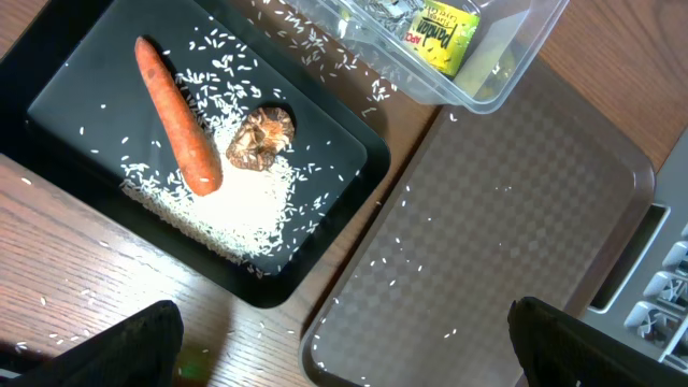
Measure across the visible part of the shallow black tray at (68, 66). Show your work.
True span ≈ 19.5 cm
Edges: (127, 226), (250, 24)
Span in pixels = √((250 − 127)² + (226 − 24)²) = 237 px
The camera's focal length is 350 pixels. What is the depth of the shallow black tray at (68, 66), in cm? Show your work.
Distance from the camera = focal length × true span / span in pixels = 350 × 19.5 / 237 = 28.8 cm
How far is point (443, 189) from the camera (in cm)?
36.8
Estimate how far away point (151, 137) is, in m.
0.299
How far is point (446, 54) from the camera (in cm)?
33.7
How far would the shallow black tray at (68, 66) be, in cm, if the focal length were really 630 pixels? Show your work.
Distance from the camera = focal length × true span / span in pixels = 630 × 19.5 / 237 = 51.8 cm
